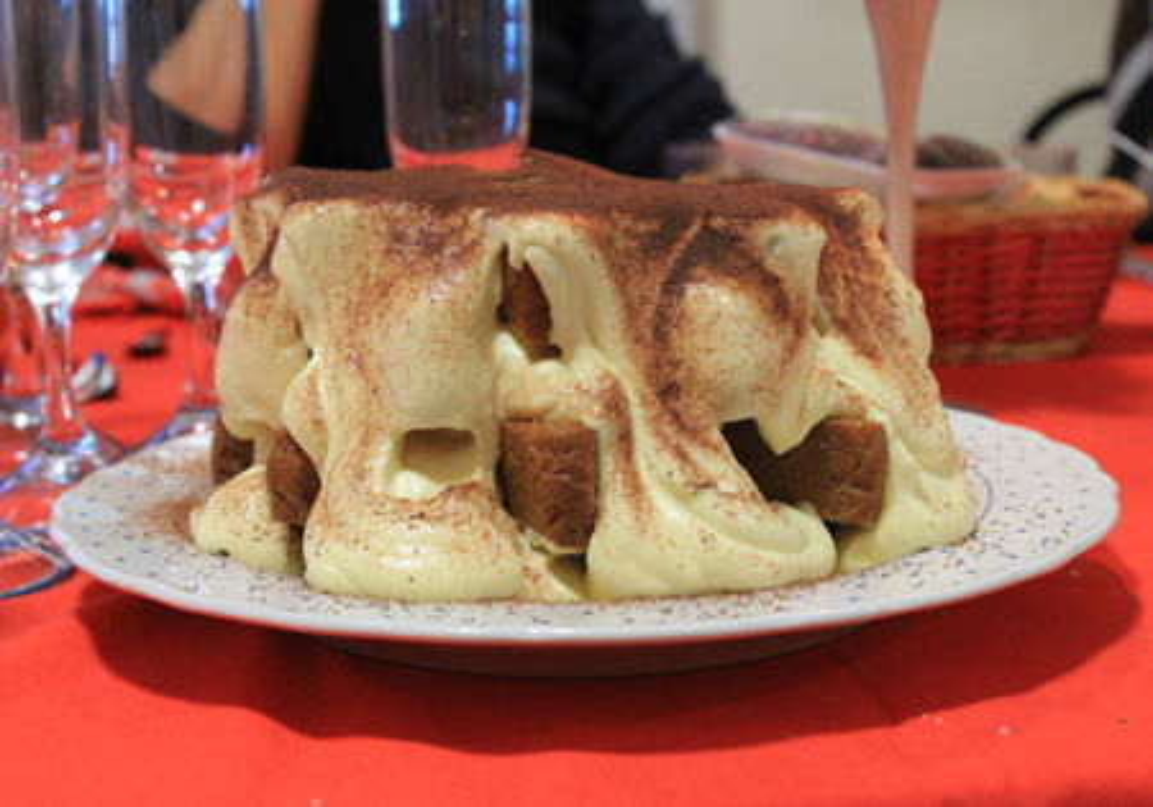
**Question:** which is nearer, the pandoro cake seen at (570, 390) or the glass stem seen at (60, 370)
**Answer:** The pandoro cake

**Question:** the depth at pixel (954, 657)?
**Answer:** 61.8 centimetres

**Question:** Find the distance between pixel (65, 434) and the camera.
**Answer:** 87.6 centimetres

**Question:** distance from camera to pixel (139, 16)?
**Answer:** 89.4 centimetres

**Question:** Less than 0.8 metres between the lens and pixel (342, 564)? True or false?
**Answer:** True

